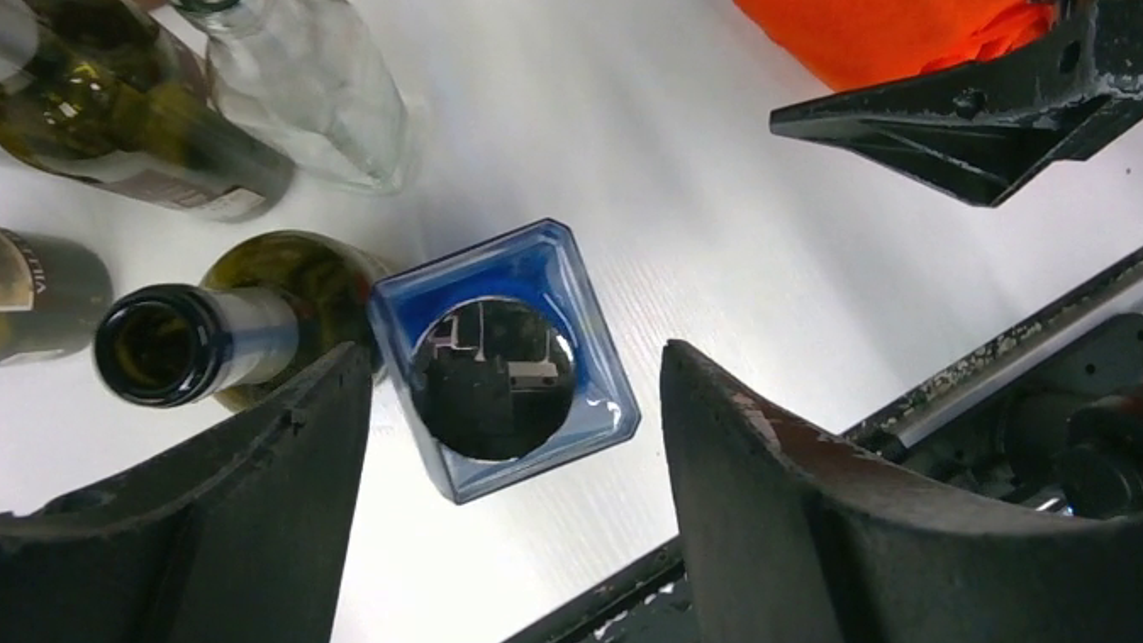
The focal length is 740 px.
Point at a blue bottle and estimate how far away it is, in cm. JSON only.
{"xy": [487, 323], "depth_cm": 14.7}
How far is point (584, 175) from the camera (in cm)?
46.1
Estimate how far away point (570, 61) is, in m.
0.46
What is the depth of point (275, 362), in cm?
21.2
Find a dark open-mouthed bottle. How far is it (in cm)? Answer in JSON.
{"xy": [99, 112], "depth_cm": 26.1}
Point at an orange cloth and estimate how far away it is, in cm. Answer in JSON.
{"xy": [887, 0], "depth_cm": 41.0}
